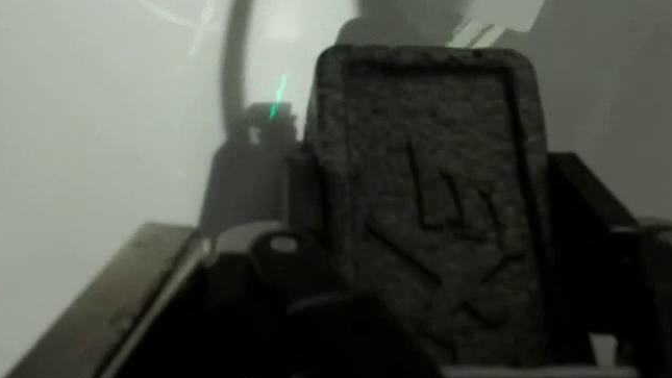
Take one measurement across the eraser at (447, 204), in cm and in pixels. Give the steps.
Physical size ≈ 4.3 cm
Edges: (324, 206), (545, 204)
Size in the image = √((545 - 324)² + (206 - 204)²) = 221 px
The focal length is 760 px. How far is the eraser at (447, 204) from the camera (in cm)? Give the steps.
Distance from the camera = focal length · physical size / size in the image = 760 · 4.3 / 221 = 14.8 cm
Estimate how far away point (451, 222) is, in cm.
14.2
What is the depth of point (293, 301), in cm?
10.2
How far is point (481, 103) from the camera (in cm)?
15.7
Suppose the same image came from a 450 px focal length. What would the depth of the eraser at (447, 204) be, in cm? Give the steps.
Distance from the camera = focal length · physical size / size in the image = 450 · 4.3 / 221 = 8.8 cm
